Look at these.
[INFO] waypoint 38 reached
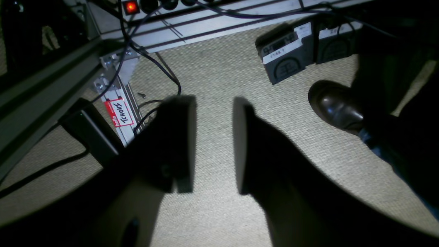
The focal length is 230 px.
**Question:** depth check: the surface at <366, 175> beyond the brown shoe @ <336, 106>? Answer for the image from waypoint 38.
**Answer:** yep

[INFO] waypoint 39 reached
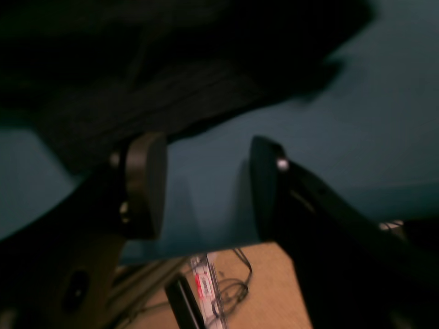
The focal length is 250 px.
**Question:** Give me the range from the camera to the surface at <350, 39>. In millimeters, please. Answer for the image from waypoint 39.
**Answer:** I'd estimate 128 millimeters.

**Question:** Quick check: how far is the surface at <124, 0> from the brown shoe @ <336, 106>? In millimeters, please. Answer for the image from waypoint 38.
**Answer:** I'd say 594 millimeters.

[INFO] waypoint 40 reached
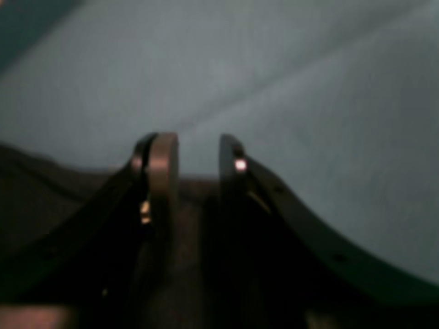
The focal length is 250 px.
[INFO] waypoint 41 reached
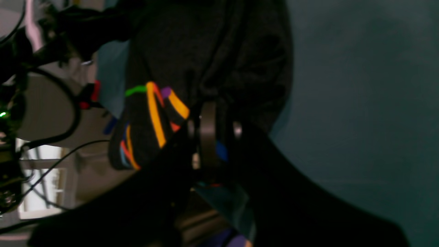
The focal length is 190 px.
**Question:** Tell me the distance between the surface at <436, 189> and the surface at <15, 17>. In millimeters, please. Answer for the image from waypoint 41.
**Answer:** Roughly 1943 millimeters in a straight line.

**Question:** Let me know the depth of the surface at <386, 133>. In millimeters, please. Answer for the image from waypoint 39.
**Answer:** It's 121 millimeters away.

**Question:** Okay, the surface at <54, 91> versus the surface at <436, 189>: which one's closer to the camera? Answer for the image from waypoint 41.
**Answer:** It's the surface at <436, 189>.

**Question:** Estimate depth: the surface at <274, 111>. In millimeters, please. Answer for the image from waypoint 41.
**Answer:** Depth: 144 millimeters.

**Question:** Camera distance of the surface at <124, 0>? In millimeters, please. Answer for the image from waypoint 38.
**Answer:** I'd estimate 478 millimeters.

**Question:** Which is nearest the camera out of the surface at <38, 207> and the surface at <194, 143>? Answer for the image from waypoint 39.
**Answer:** The surface at <194, 143>, it seems.

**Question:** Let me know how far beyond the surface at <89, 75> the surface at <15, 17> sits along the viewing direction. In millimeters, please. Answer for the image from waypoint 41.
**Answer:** It's 575 millimeters deeper.

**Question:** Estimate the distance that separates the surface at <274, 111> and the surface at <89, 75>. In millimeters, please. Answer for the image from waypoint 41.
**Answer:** Around 678 millimeters, point to point.

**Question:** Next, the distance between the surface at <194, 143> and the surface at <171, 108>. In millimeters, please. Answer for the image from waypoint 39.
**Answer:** roughly 26 millimeters

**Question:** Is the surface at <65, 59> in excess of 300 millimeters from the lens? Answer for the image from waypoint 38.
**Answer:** yep

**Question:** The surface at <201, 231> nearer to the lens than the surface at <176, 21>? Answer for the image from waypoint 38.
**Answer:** nope

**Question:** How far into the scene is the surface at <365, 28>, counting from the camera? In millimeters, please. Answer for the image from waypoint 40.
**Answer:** About 139 millimeters.

